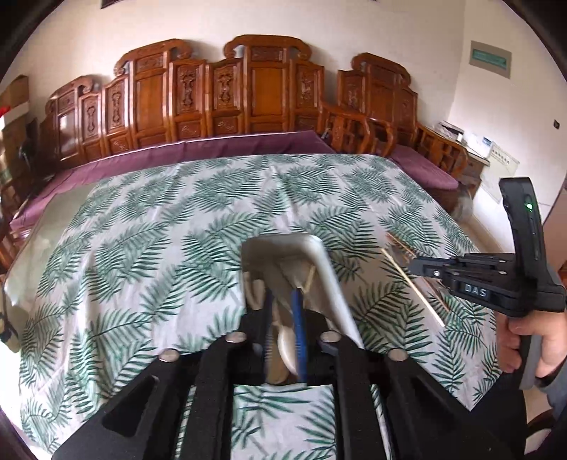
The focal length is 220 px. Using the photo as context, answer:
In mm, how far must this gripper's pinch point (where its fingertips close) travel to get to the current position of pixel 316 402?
178

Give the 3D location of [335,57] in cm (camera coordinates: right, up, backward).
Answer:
(33.3, 118.1, -100.1)

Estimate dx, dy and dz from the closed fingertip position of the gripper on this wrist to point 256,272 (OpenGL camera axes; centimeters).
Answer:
(-4.2, -1.4, -20.4)

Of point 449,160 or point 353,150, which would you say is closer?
point 353,150

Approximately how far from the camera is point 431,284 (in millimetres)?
341

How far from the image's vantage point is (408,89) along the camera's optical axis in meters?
1.135

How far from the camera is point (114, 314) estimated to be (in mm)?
250

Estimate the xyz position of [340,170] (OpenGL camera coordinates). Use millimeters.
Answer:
(174, 216, -626)

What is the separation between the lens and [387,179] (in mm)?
629

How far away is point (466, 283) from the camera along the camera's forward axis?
122 mm

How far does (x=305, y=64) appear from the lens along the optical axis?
987 mm

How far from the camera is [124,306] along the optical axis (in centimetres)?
26.3

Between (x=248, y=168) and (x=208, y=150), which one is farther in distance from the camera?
(x=208, y=150)

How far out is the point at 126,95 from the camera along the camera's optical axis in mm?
826

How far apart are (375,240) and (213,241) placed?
0.313m

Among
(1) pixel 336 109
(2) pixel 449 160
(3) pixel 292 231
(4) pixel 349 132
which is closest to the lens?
(3) pixel 292 231

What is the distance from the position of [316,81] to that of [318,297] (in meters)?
1.308

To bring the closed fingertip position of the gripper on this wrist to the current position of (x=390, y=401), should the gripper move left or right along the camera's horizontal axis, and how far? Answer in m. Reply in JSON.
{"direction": "right", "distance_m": 0.035}

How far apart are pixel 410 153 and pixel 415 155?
0.045m

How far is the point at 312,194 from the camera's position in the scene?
51.3cm

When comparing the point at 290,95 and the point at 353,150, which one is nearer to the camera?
the point at 353,150

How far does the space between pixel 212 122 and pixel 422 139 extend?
4.795ft

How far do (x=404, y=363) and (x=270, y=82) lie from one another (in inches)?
53.87

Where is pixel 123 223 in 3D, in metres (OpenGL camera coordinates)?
(-0.362, 0.040, -0.395)

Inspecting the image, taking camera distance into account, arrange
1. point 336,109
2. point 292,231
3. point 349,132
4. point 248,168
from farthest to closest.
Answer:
point 336,109 > point 349,132 > point 248,168 > point 292,231

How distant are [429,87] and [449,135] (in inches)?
17.49

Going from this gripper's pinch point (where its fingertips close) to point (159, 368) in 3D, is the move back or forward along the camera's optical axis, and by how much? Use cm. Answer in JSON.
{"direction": "back", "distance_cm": 7.3}
